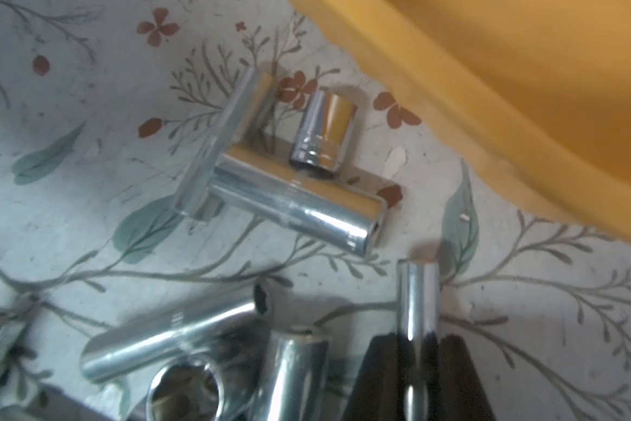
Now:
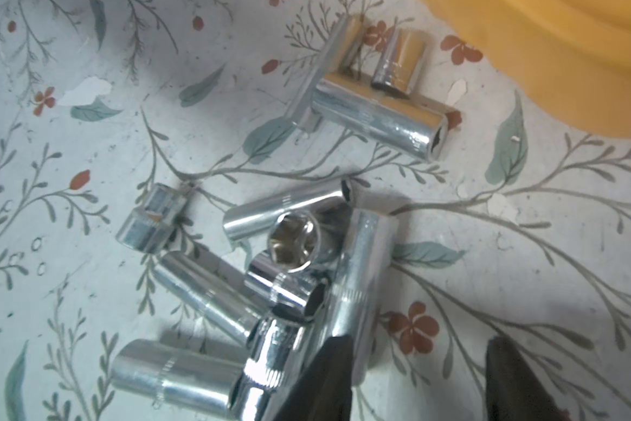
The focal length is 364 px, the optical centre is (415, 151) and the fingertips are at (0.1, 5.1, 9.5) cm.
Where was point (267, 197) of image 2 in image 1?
[149, 316]
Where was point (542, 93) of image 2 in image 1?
[490, 174]
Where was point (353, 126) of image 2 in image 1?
[267, 215]
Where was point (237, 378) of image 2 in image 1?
out of view
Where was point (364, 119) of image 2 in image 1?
[281, 206]
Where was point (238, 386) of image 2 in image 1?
out of view
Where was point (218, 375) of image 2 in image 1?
out of view
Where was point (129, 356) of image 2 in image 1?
out of view
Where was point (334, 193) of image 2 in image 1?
[244, 307]
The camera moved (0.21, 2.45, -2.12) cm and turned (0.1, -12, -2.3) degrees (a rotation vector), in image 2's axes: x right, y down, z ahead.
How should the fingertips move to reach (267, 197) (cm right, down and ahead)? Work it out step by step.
In image 1: (149, 316)
Lens distortion: small
With the camera's turn undone = (149, 316) rotated by (-0.1, 12, 2.3) degrees = (246, 289)
Disparity in y = 289 − 197 = 92 px
Pixels from centre = 289 − 151 = 138 px
Depth = (focal length × move down − pixels from centre × move ahead) ÷ disparity = (364 × 2.45 − 138 × (-2.12)) ÷ 92 = (891.8 − (-292.56)) ÷ 92 = 1184.36 ÷ 92 = 12.9 cm
Right of the camera = (x − centre x) × depth ÷ focal length = (267 − 415) × 12.9 ÷ 364 = -5.2 cm
Down from the camera = (y − centre y) × depth ÷ focal length = (197 − 151) × 12.9 ÷ 364 = 1.6 cm
From the fingertips = (right, down, depth) − fingertips = (-5.2, 1.6, 12.9) − (0.1, 5.1, 9.5) = (-5.3, -3.5, 3.4) cm
Between the fingers? no
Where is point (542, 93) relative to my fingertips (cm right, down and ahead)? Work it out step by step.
In image 1: (490, 174)
Lens distortion: small
With the camera's turn undone = (490, 174) rotated by (-0.1, 12, 2.3) degrees = (573, 181)
Disparity in y = 181 − 93 = 88 px
Pixels from centre = 181 − 151 = 30 px
Depth = (focal length × move down − pixels from centre × move ahead) ÷ disparity = (364 × 2.45 − 30 × (-2.12)) ÷ 88 = (891.8 − (-63.6)) ÷ 88 = 955.4 ÷ 88 = 10.9 cm
Right of the camera = (x − centre x) × depth ÷ focal length = (542 − 415) × 10.9 ÷ 364 = 3.8 cm
Down from the camera = (y − centre y) × depth ÷ focal length = (93 − 151) × 10.9 ÷ 364 = -1.7 cm
From the fingertips = (right, down, depth) − fingertips = (3.8, -1.7, 10.9) − (0.1, 5.1, 9.5) = (3.7, -6.8, 1.4) cm
Between the fingers? no
